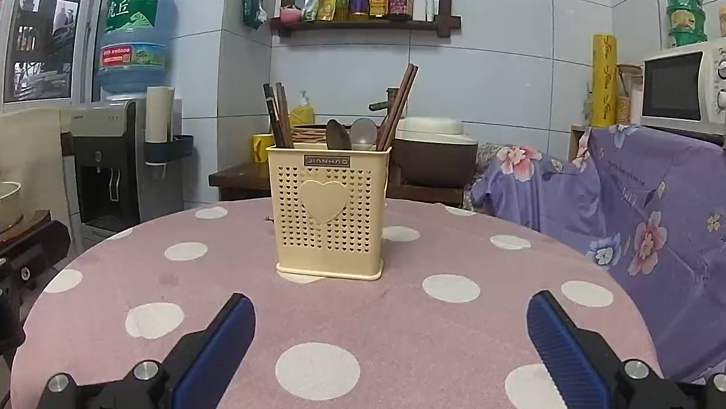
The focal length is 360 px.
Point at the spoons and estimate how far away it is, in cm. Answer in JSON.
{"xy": [366, 132], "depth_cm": 44.4}
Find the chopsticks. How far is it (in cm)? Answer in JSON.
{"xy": [398, 106], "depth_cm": 43.2}
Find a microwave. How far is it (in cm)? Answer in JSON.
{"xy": [687, 88], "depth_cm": 67.6}
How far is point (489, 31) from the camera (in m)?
1.291
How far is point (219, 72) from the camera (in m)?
1.038
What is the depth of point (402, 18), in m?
1.219
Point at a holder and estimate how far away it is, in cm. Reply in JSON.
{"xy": [328, 211], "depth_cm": 40.5}
